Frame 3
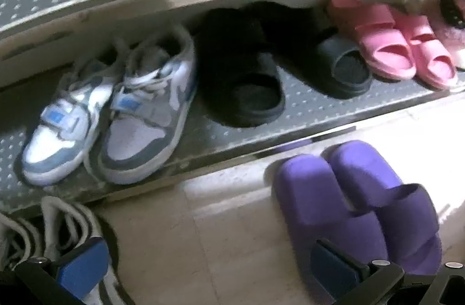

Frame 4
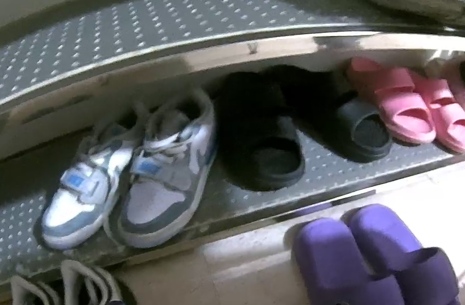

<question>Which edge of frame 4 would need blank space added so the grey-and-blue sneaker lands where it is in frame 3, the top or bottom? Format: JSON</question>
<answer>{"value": "bottom"}</answer>
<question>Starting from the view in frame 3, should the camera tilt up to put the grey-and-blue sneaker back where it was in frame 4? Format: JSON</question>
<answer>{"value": "yes"}</answer>
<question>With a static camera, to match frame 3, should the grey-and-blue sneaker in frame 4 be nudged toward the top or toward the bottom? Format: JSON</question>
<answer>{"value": "toward the top"}</answer>
